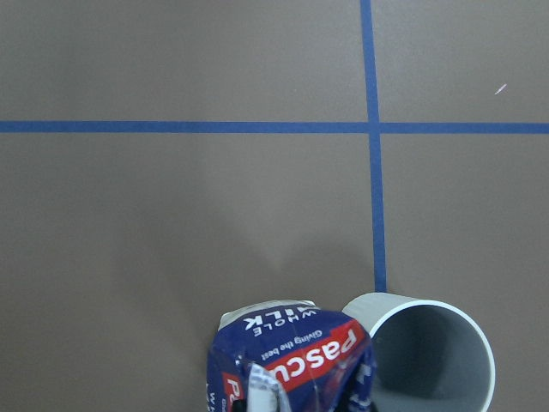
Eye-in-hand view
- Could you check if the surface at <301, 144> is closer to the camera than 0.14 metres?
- No
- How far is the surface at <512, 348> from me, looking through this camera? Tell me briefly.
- Its depth is about 0.331 metres.
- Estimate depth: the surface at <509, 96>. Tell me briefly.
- It's roughly 0.357 metres from the lens.
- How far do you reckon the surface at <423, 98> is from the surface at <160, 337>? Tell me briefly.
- Around 0.300 metres, point to point.
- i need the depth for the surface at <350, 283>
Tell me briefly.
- Looks like 0.330 metres.
